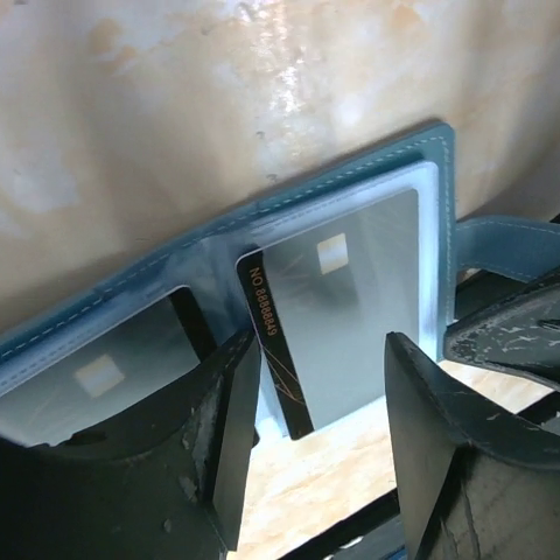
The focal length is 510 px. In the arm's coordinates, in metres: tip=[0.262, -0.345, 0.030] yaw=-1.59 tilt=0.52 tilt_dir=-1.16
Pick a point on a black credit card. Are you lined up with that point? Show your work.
Black credit card: at (341, 292)
Where the gripper would land: (310, 333)
Gap right in the picture ≈ 0.011 m
Gap up in the picture ≈ 0.012 m
Picture right, in the arm's axes = (cos(yaw), sin(yaw)) = (cos(-1.59), sin(-1.59)) = (-0.019, -1.000)
Picture up, in the arm's axes = (-sin(yaw), cos(yaw)) = (1.000, -0.019)
Move = gap right × picture right + gap up × picture up = 0.011 × (-0.019, -1.000) + 0.012 × (1.000, -0.019) = (0.012, -0.011) m
New position = tip + move = (0.262, -0.345) + (0.012, -0.011) = (0.274, -0.356) m
Distance to move = √(0.012² + (-0.011)²) = 0.016 m
Lined up (within 0.02 m)? 0.016 < 0.02, so yes
